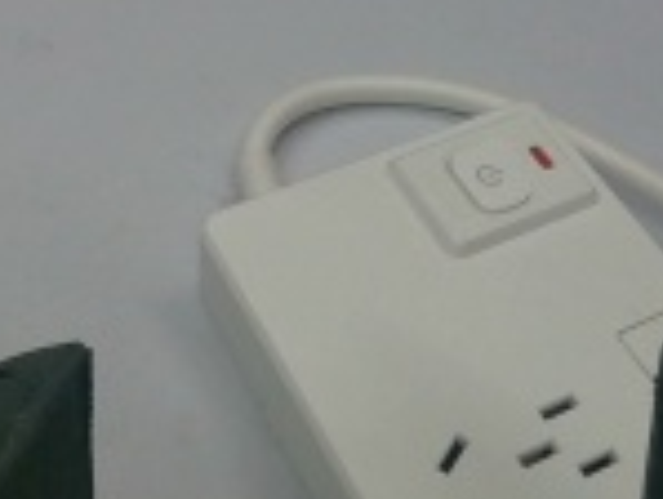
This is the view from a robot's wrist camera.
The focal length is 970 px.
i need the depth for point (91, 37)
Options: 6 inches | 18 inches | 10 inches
10 inches
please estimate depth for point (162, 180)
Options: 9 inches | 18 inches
9 inches
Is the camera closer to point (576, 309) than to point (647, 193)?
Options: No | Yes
Yes
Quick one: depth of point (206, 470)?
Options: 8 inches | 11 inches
8 inches
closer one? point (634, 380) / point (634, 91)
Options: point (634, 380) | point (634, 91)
point (634, 380)
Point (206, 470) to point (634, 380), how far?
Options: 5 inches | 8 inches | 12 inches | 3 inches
3 inches
